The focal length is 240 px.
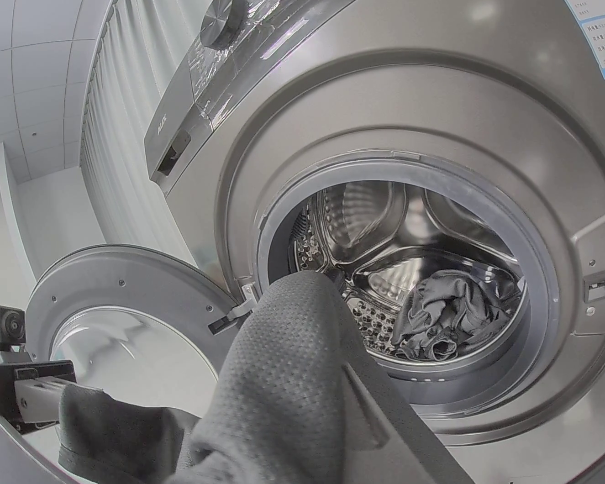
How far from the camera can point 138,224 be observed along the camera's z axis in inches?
69.42

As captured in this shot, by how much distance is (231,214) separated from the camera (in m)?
0.292

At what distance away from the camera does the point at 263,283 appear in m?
0.301

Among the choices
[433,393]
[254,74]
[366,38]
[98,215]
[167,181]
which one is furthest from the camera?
[98,215]

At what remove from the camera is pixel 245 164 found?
241 mm

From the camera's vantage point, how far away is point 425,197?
1.302 ft

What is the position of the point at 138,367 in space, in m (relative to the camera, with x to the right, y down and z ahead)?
(-0.245, 0.187, 0.289)

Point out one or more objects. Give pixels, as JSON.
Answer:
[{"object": "cloth", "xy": [278, 396]}]

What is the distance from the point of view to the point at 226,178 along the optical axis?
10.38 inches

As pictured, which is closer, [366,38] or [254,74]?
[366,38]

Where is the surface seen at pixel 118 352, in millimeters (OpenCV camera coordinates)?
(-274, 165, 282)

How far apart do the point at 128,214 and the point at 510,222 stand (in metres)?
2.403

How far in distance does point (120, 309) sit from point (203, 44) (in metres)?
0.341

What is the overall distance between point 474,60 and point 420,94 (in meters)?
0.041

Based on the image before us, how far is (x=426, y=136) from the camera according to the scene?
0.460ft

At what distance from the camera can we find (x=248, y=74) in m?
0.183

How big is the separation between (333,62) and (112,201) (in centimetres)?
264.6

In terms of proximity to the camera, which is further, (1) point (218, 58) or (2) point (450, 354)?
(2) point (450, 354)
